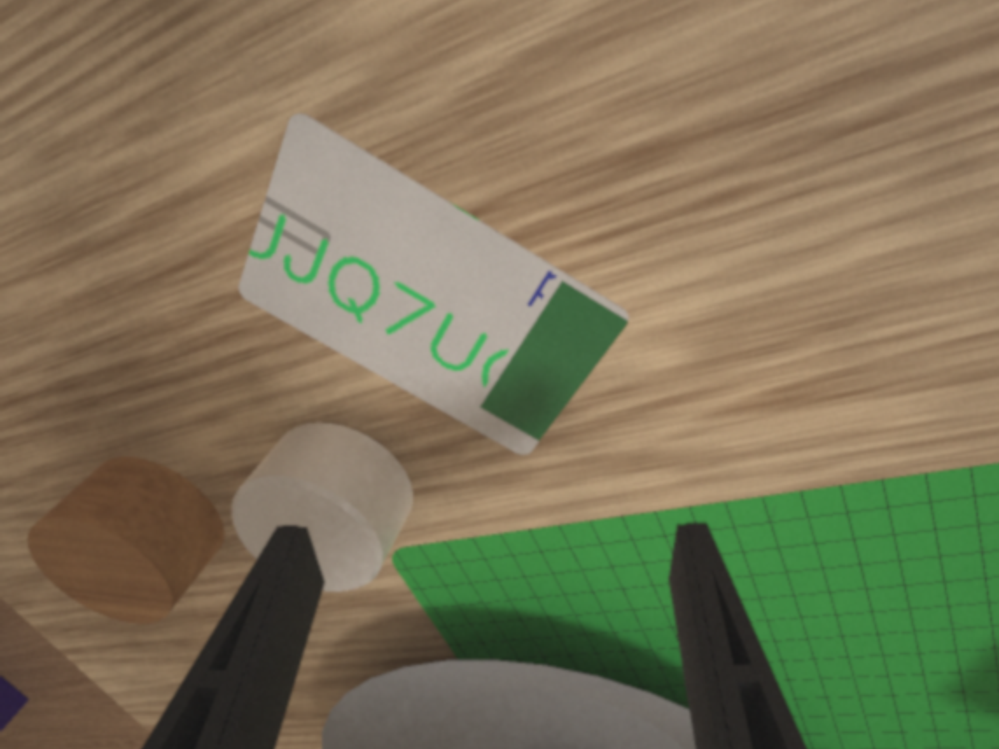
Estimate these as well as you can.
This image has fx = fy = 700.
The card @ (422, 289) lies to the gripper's left.
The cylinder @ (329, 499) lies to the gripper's left.
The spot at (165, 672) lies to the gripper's left.
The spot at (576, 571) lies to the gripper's right.
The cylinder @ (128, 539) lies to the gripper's left.
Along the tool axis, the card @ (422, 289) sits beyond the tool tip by 6.6 centimetres.
